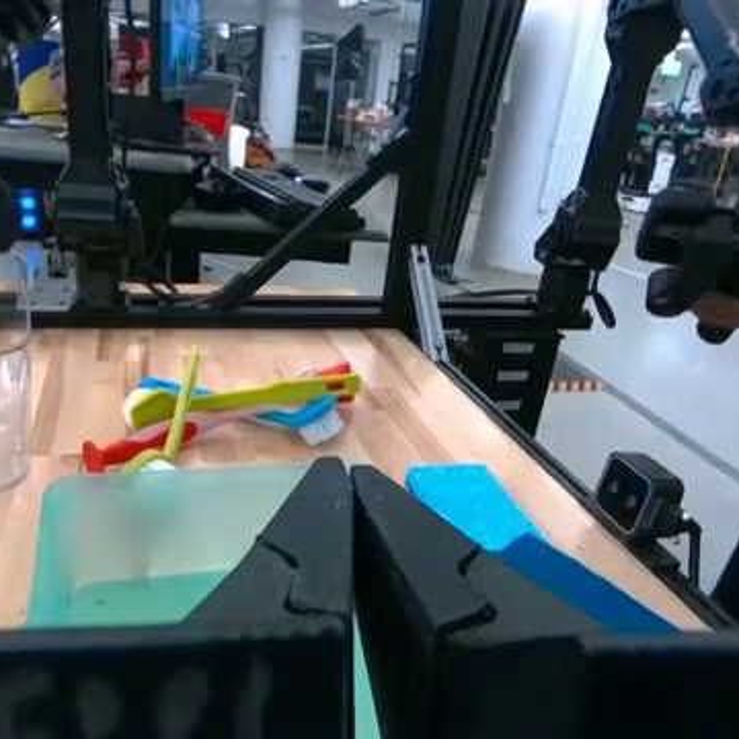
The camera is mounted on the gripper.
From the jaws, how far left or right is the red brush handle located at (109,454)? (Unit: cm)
It comes to 14.9 centimetres left.
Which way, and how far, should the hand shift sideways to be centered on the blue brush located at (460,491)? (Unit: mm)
For the blue brush located at (460,491): 107 millimetres right.
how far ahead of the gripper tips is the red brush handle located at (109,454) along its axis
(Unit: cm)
34.6 centimetres more.
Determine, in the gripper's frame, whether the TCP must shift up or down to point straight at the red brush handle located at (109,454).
For pointing at the red brush handle located at (109,454), the required vertical shift in the gripper's frame is down.
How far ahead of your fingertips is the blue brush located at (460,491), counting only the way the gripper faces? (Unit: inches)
Close to 12.6 inches.
